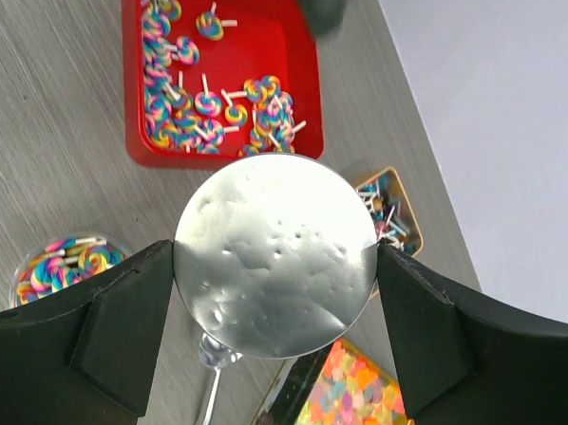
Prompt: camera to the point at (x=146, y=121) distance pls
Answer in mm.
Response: 323

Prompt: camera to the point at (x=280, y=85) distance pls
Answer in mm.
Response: 427

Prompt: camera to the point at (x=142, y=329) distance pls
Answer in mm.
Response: 113

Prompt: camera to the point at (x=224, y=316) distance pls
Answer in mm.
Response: 146

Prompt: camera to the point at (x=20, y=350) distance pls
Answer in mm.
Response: 60

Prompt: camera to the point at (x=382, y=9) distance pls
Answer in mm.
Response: 547

